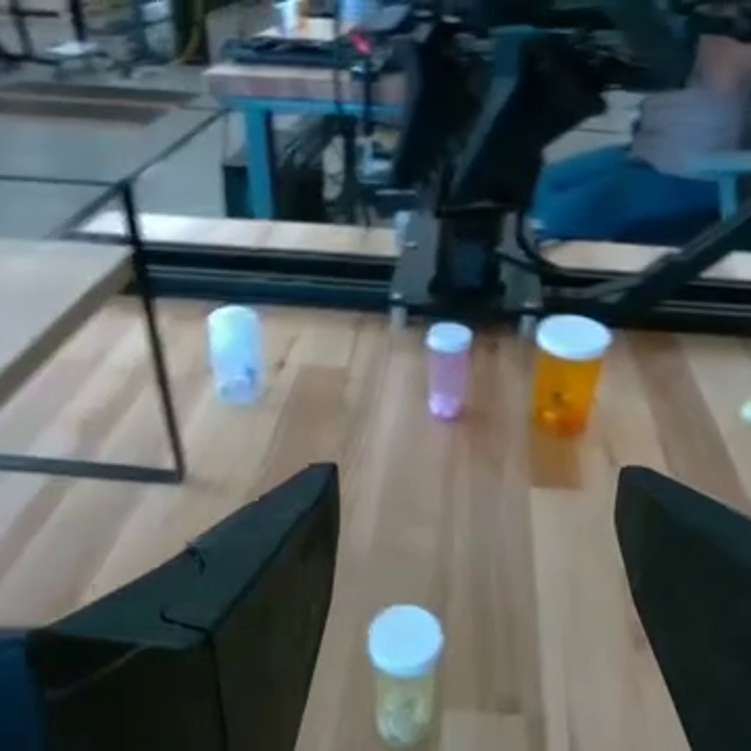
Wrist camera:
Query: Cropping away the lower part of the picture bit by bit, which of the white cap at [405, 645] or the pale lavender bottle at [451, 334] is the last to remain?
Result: the pale lavender bottle
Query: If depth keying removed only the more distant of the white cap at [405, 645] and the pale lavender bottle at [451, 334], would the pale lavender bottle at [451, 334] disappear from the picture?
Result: yes
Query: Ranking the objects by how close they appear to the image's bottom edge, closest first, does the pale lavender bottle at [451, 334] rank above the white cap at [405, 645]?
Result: no
